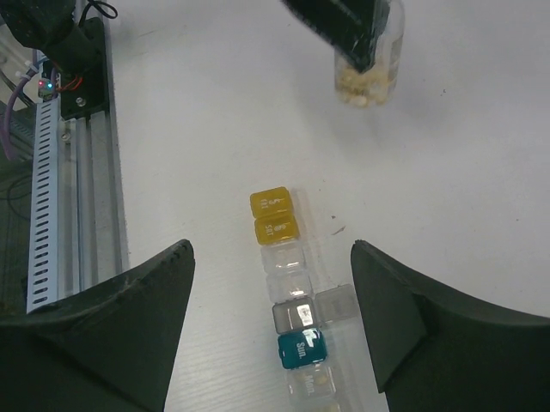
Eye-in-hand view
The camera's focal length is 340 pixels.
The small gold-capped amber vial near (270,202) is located 20.1 centimetres from the end effector's fingertips.
